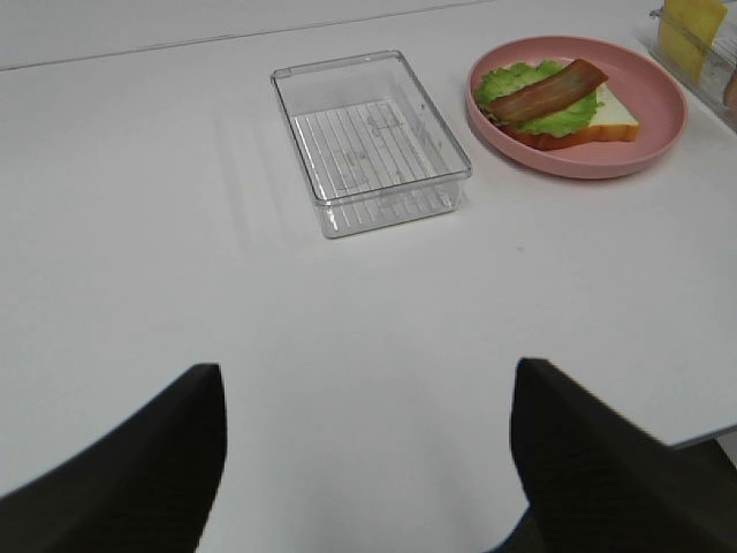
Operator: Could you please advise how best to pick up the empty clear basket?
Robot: Grip one thin side wall gently
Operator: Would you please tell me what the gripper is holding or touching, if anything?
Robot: Nothing
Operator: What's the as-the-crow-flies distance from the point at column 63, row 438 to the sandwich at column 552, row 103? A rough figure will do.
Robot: 19 in.
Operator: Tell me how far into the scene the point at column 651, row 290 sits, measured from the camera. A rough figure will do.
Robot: 18 in.
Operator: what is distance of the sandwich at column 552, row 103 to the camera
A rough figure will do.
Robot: 21 in.
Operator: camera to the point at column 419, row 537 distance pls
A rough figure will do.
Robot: 13 in.
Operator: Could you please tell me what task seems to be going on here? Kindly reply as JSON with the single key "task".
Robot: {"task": "assembling a sandwich on a plate"}
